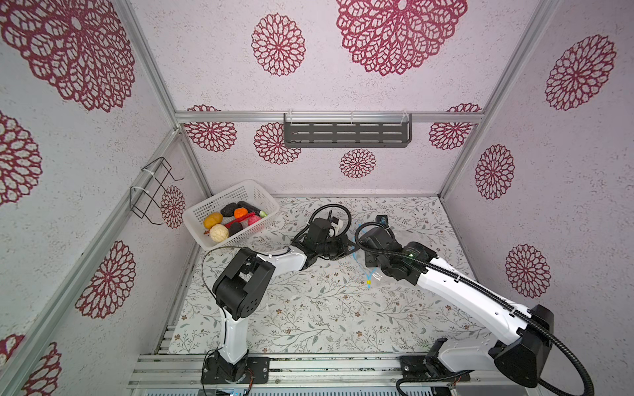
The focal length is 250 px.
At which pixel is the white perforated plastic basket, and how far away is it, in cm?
(193, 215), 106.0 cm
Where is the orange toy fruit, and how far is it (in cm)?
(241, 212), 110.5 cm
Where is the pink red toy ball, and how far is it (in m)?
(253, 219), 1.054 m
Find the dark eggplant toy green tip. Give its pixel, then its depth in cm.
(251, 208), 114.3 cm
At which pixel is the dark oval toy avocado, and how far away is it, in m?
(235, 227), 1.042 m
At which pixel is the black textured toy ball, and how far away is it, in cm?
(228, 211), 110.6 cm
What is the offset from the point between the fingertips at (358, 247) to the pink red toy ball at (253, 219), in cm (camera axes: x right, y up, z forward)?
-42.3, 10.1, 16.1
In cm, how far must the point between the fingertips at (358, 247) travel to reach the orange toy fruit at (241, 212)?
55.1
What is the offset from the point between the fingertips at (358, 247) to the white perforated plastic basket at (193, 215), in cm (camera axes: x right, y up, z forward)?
-68.1, 11.9, 16.7
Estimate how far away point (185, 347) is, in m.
0.797
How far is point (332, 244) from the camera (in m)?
0.815
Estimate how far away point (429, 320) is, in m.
0.855
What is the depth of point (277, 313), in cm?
86.6
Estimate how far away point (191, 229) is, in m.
0.978
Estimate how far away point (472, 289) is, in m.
0.460
